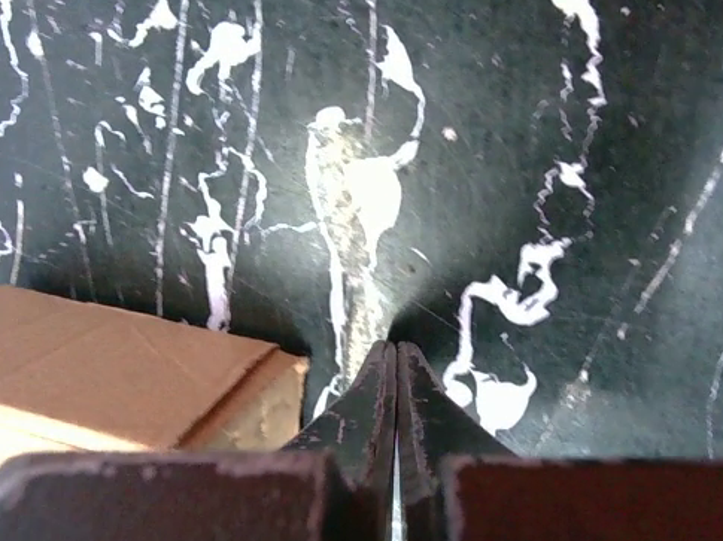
how far away is point (552,15) from the camera in this shot
Use centimetres. ~11.6cm
Point (351,310) — depth, in centimetres? ~15.3cm
Not the pixel distance, the real one: how far is point (552,15) from point (334,188), in centimetres? ~6.1cm
depth of point (334,188)
Use centimetres. ~14.3cm
Range to point (362,40), in centimetres? ~13.0cm
Would you say point (713,346) lies more than 6cm from where the camera is? yes
